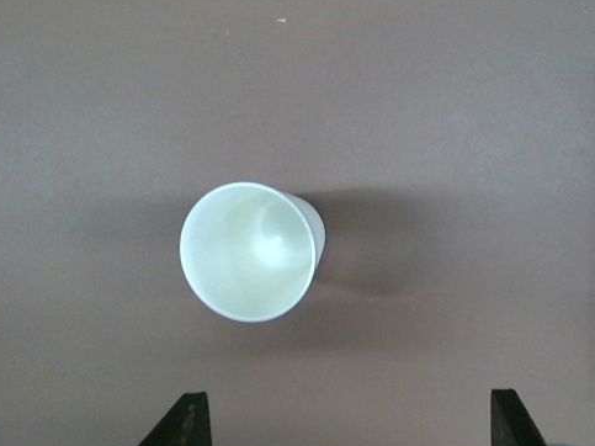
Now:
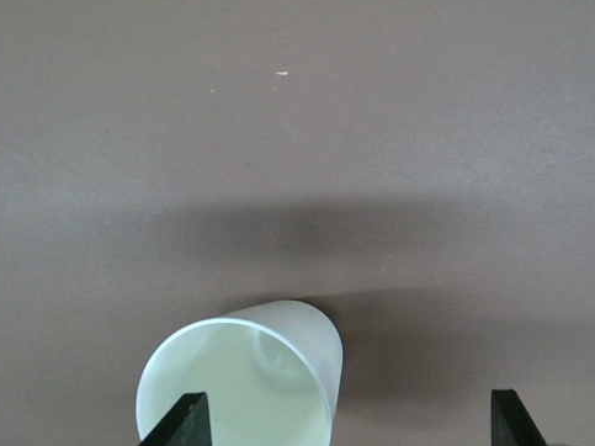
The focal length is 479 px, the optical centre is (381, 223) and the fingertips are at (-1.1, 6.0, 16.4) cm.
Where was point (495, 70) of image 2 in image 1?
[444, 21]
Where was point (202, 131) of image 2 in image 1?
[219, 64]
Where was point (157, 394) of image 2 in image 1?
[193, 243]
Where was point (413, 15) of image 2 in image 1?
out of view
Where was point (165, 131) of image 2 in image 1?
[189, 63]
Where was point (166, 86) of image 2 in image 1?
[190, 28]
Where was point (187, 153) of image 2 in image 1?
[207, 81]
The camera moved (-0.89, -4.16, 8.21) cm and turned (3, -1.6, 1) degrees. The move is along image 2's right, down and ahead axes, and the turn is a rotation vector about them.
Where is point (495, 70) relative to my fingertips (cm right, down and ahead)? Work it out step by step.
In image 1: (444, 21)
Lens distortion: small
With the camera's turn undone = (444, 21) rotated by (-3, 1.6, -1) degrees = (453, 48)
Parallax in x = 453 - 495 = -42 px
Pixels from centre = 453 - 381 = 72 px
Depth = (focal length * move right - pixels from centre * move ahead) / parallax = (479 * (-0.89) - 72 * 8.21) / (-42) = (-426.31 - 591.12) / (-42) = -1017.43 / (-42) = 24.2 cm
Right of the camera = (x - centre x) * depth / focal length = (495 - 381) * 24.2 / 479 = 5.8 cm
Down from the camera = (y - centre y) * depth / focal length = (70 - 223) * 24.2 / 479 = -7.7 cm
Offset = (right, down, depth) - fingertips = (5.8, -7.7, 24.2) - (-1.1, 6.0, 16.4) = (6.9, -13.7, 7.8) cm
Between the fingers? no
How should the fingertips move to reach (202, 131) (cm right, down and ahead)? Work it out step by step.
In image 1: (219, 64)
Lens distortion: small
With the camera's turn undone = (219, 64) rotated by (-3, 1.6, -1) degrees = (234, 95)
Parallax in y = 95 - 131 = -36 px
Pixels from centre = 95 - 223 = -128 px
Depth = (focal length * move down - pixels from centre * move ahead) / parallax = (479 * (-4.16) - (-128) * 8.21) / (-36) = (-1992.64 - (-1050.88)) / (-36) = -941.76 / (-36) = 26.2 cm
Right of the camera = (x - centre x) * depth / focal length = (202 - 381) * 26.2 / 479 = -9.8 cm
Down from the camera = (y - centre y) * depth / focal length = (131 - 223) * 26.2 / 479 = -5.0 cm
Offset = (right, down, depth) - fingertips = (-9.8, -5.0, 26.2) - (-1.1, 6.0, 16.4) = (-8.7, -11.0, 9.8) cm
Between the fingers? no
